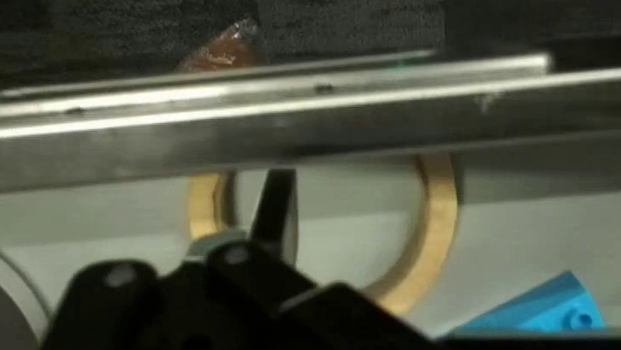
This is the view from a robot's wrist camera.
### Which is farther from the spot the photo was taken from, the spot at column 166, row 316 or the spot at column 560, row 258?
Looking at the spot at column 166, row 316 and the spot at column 560, row 258, the one further back is the spot at column 560, row 258.

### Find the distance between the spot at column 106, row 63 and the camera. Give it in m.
The spot at column 106, row 63 lies at roughly 1.244 m from the camera.

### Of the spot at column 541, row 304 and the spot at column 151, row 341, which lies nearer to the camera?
Of the spot at column 541, row 304 and the spot at column 151, row 341, the one in front from the camera's view is the spot at column 151, row 341.

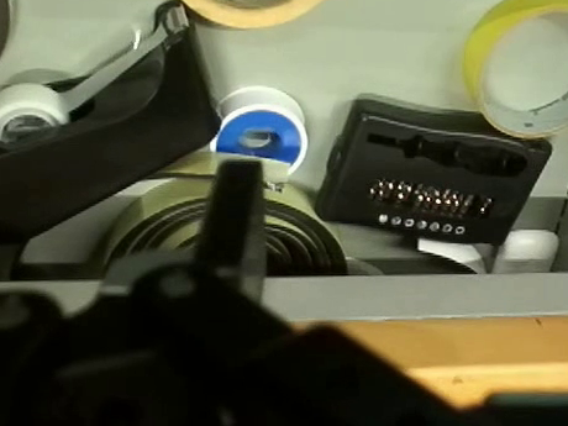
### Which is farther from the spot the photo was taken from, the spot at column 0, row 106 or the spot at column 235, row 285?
Looking at the spot at column 0, row 106 and the spot at column 235, row 285, the one further back is the spot at column 0, row 106.

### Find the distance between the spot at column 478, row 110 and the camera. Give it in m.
The spot at column 478, row 110 lies at roughly 0.548 m from the camera.

